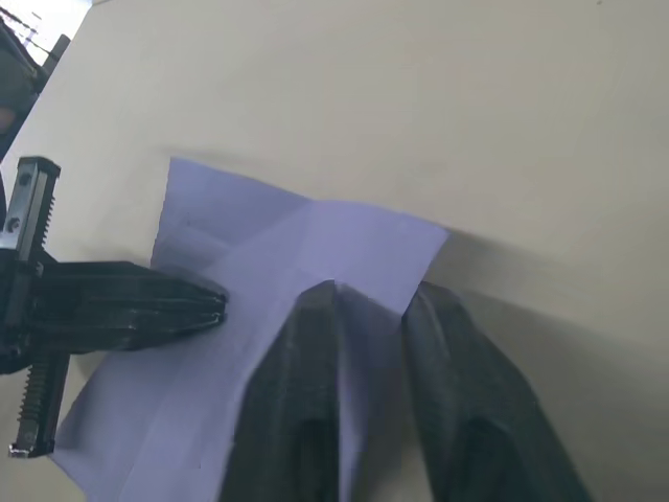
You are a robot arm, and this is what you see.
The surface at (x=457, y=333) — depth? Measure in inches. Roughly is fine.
approximately 3 inches

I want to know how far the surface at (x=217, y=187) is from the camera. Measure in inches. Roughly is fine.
approximately 6 inches

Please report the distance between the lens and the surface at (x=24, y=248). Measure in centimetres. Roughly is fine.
approximately 15 centimetres

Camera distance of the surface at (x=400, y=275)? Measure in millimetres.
approximately 98 millimetres

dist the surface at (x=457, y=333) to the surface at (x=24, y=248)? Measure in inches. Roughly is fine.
approximately 6 inches

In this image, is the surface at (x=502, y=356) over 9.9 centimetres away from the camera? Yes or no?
no

